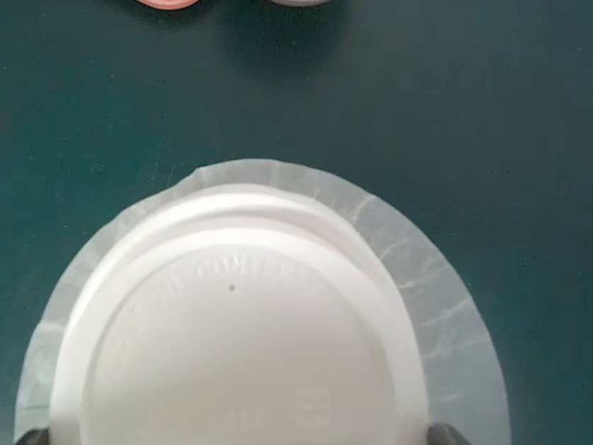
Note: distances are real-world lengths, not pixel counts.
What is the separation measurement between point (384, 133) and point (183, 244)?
10.26 inches

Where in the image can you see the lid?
(235, 419)

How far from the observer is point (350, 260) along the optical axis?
0.111m

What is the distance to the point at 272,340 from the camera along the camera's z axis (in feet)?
0.343

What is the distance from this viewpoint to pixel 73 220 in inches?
11.36

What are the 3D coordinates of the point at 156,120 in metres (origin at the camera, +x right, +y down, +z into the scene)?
(-0.097, -0.066, 0.312)

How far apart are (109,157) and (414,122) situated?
0.697 ft

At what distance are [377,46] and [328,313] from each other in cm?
28.9

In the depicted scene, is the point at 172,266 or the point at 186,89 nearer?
the point at 172,266

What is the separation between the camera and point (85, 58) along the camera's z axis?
0.310 meters

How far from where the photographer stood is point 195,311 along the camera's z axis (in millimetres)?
103

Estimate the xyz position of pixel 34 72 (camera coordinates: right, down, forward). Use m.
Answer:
(-0.183, -0.098, 0.301)

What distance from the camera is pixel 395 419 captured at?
0.106 meters

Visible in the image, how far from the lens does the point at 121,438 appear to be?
91 millimetres

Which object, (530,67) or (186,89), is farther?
(530,67)

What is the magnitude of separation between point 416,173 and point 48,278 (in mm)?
252

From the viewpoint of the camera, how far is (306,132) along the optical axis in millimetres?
332

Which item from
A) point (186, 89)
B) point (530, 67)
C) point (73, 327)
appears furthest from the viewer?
point (530, 67)
